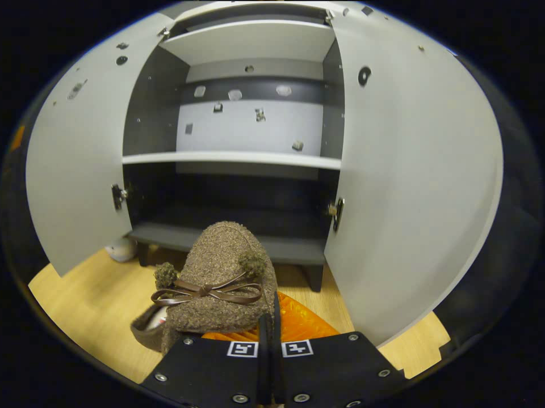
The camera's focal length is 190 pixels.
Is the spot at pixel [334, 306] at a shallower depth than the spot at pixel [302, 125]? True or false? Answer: true
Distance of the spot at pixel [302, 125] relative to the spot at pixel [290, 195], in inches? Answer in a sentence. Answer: I'd say 11.1 in.
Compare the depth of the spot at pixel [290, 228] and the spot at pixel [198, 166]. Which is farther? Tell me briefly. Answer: Farther: the spot at pixel [198, 166]
